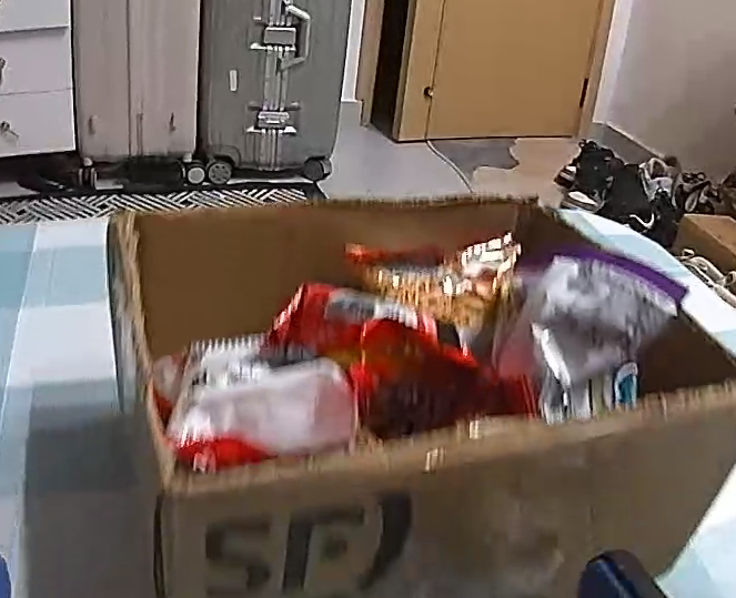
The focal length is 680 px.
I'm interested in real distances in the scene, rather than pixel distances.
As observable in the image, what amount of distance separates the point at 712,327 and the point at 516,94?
2414mm

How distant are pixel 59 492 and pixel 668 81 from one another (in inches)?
114.52

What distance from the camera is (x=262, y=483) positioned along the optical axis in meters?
0.167

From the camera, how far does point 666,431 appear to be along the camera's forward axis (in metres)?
0.218

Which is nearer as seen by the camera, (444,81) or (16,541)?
(16,541)

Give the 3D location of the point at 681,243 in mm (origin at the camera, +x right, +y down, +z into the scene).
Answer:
(960, -182, 1940)

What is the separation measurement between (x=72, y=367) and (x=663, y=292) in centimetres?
35.0

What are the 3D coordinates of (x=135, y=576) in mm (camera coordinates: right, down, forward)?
(-108, 130, 290)

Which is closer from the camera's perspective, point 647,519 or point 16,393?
point 647,519

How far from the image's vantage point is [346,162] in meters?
2.383

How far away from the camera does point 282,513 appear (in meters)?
0.176

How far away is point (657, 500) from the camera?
243 millimetres

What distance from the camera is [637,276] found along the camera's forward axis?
10.92 inches

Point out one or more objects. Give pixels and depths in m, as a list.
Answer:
- brown cardboard box (425, 534): 0.202 m

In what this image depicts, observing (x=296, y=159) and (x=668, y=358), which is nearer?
(x=668, y=358)

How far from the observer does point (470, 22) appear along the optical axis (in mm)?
2534

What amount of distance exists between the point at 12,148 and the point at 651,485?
211.4cm

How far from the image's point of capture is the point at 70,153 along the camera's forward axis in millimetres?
1979
